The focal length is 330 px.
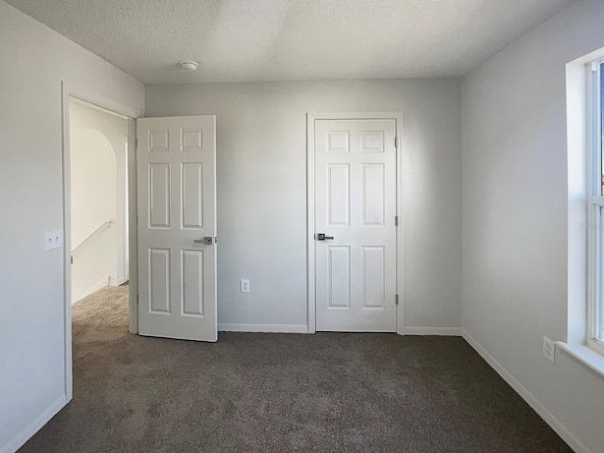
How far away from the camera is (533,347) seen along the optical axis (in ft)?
6.77

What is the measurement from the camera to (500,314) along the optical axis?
245 cm

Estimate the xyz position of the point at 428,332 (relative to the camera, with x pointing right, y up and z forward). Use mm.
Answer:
(1183, -990, 3105)

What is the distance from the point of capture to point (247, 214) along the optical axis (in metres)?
3.15

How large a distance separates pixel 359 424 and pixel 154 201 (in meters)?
2.41

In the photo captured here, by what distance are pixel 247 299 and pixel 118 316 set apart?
156 centimetres

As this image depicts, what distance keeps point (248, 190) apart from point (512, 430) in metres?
2.57

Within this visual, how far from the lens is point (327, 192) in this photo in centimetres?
310

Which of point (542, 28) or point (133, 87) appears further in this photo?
point (133, 87)

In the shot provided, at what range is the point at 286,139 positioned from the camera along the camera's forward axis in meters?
3.10

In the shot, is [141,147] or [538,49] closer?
[538,49]

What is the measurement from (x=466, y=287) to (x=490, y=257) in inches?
19.3

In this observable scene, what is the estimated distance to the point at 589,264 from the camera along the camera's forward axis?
1.79m

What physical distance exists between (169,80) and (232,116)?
630mm

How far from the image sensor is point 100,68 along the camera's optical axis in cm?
249

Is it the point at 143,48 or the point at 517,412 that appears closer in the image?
the point at 517,412

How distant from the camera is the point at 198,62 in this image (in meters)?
2.61

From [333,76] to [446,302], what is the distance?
7.55 ft

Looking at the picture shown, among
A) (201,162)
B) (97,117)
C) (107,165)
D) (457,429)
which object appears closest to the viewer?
(457,429)

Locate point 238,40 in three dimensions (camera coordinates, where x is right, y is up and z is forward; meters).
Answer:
(-0.43, 1.25, 2.24)

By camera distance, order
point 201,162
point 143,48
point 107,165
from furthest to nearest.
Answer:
point 107,165 → point 201,162 → point 143,48

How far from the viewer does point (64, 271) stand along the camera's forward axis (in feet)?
7.02

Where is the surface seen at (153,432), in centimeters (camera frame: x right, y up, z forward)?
(-82, -114, 184)
